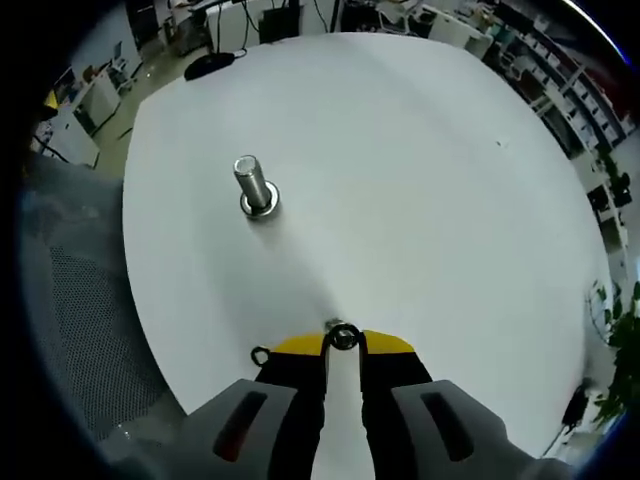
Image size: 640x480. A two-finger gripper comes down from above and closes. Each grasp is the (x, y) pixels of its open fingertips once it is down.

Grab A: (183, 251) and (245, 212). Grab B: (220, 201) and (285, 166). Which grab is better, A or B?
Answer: B

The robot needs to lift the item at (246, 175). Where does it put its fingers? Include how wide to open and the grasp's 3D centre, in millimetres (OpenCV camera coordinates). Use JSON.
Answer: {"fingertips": [[232, 200], [278, 177]], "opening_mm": 42, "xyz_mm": [-63, -40, 156]}

